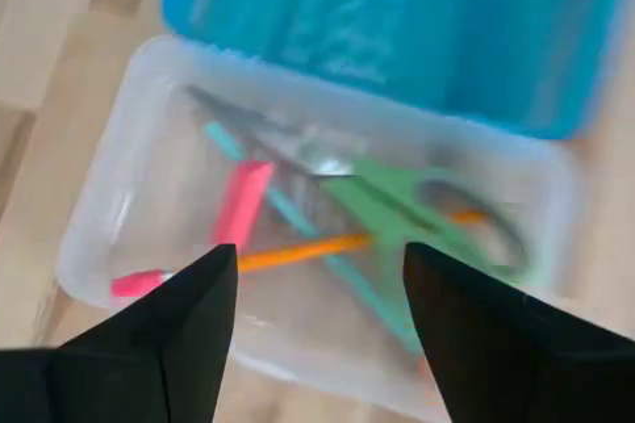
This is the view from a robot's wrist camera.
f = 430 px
Along the approach axis, how far is the orange pencil seen at (x=305, y=255) ahead of the jaws? Answer: 9.3 cm
Which side of the fingers is the orange pencil seen at (x=305, y=255) on, and how far over? Answer: Left by 0.1 cm
